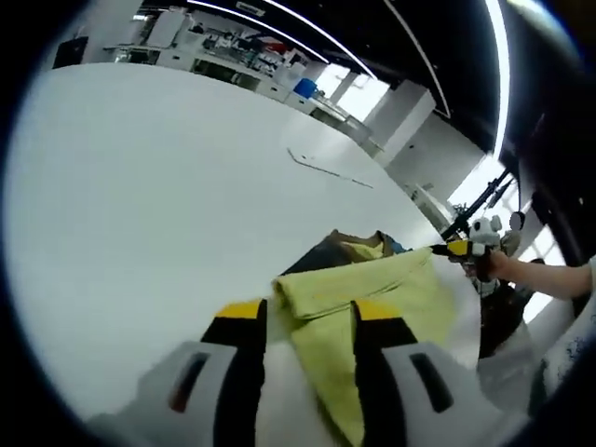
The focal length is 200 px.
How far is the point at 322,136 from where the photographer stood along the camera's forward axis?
0.696 m

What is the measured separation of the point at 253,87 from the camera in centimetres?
182.7

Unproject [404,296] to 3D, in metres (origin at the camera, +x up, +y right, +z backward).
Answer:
(-0.108, 0.136, -0.232)

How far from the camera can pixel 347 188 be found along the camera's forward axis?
0.428 meters

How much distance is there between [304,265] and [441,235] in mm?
1099

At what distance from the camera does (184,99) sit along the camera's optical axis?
0.324m

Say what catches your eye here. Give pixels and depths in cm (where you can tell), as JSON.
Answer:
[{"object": "white table", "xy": [140, 196], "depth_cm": 12.9}, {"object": "yellow garment", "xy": [358, 295]}]

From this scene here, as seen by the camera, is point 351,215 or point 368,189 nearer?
point 351,215

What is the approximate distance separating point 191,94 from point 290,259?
0.492 metres

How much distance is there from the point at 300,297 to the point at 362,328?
6.1 cm

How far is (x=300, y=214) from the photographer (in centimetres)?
25.2

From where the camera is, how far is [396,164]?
4.708 m

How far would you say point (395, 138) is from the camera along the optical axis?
3.765 m

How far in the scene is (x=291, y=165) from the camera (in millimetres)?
351

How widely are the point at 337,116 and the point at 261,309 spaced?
3087 mm

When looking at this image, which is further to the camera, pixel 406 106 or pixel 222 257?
pixel 406 106

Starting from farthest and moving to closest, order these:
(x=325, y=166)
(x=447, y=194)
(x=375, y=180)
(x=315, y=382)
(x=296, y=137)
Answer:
1. (x=447, y=194)
2. (x=375, y=180)
3. (x=296, y=137)
4. (x=325, y=166)
5. (x=315, y=382)

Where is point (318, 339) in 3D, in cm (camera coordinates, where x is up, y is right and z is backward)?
(-9.3, 1.0, -13.1)
